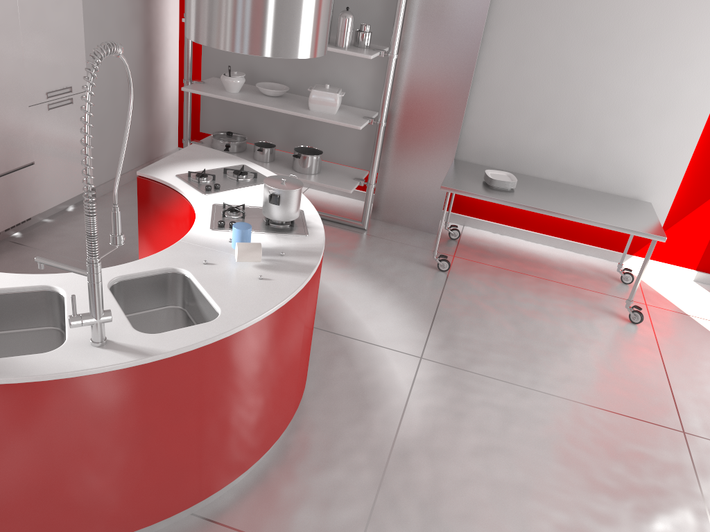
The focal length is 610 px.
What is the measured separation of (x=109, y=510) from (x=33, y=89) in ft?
9.96

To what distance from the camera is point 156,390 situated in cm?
203

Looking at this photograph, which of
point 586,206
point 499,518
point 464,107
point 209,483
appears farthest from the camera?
point 464,107

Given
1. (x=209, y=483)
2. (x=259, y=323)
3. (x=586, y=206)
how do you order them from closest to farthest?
(x=259, y=323) < (x=209, y=483) < (x=586, y=206)

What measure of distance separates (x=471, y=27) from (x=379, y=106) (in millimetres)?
946

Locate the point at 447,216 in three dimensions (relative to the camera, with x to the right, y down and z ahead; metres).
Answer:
(0.78, -0.42, 5.16)

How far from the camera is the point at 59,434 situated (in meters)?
1.93

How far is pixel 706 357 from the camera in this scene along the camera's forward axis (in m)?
4.15

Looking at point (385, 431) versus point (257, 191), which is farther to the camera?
point (257, 191)

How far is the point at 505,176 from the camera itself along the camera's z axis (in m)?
4.59

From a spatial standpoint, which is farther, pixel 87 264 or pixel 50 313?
pixel 50 313

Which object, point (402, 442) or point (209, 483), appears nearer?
point (209, 483)

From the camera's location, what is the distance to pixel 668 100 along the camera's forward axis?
444 cm

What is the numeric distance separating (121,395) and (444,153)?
11.8ft

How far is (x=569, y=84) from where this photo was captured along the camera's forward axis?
4575 millimetres

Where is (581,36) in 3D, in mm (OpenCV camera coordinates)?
(1629, -1654, 4424)

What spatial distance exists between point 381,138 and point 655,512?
3.13 meters

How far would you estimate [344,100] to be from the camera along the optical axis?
16.7 feet

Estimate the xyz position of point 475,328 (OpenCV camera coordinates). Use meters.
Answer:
(0.79, 0.41, 4.05)

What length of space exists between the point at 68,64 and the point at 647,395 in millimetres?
4388

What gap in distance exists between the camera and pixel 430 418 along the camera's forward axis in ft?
10.5

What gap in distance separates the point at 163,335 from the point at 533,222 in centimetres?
405

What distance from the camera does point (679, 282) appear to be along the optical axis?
5.15 metres
